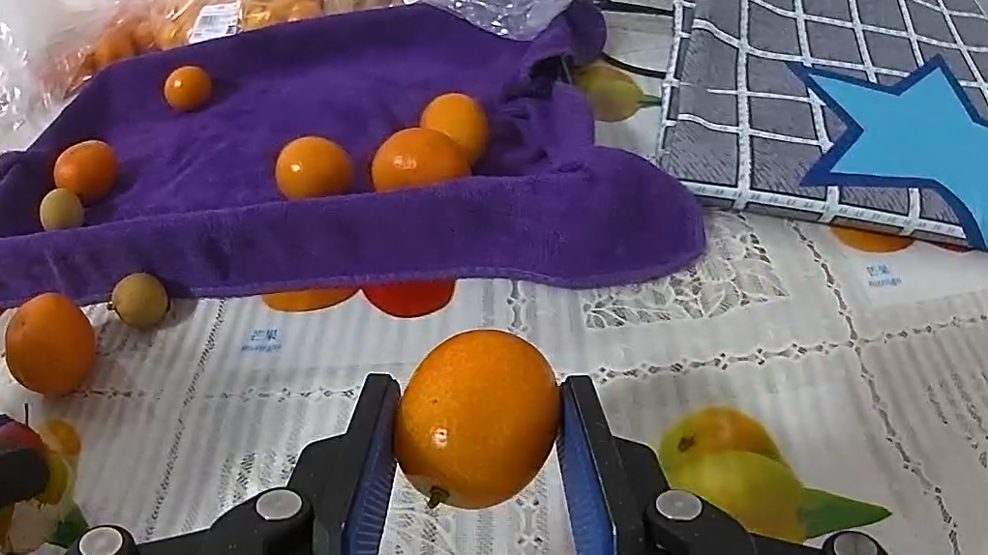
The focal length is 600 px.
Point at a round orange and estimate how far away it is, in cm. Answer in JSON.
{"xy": [479, 414], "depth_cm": 10.4}
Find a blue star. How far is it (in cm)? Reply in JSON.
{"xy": [914, 131], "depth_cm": 23.5}
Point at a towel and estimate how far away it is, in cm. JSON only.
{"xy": [560, 209], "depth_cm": 20.9}
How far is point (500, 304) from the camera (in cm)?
22.1
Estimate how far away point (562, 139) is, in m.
0.251
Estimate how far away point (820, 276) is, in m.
0.207
